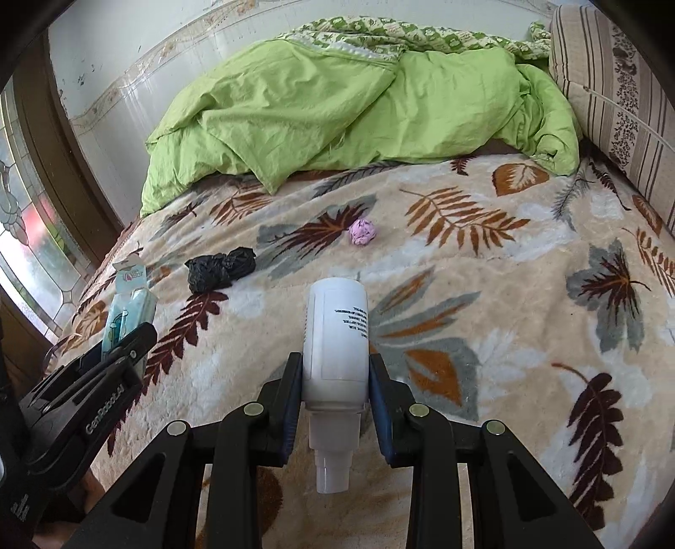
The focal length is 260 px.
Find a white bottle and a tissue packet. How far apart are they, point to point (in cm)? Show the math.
White bottle: pixel (336, 330), depth ≈ 10.8 cm
Tissue packet: pixel (134, 303), depth ≈ 15.3 cm
Offset across the image ≈ 15.0 cm
Depth offset = 15.3 - 10.8 = 4.5 cm
Distance = √(offset across the image² + depth offset²) = √(15.0² + 4.5²) = 15.7 cm
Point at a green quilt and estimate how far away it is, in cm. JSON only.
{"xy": [338, 92], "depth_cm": 36.3}
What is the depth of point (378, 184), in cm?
36.1
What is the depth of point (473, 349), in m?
0.163
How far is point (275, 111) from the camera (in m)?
0.353
